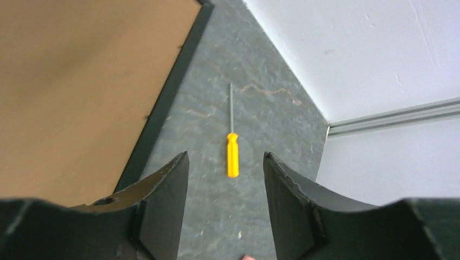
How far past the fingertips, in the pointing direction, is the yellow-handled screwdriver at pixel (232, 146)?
Approx. 0.133 m
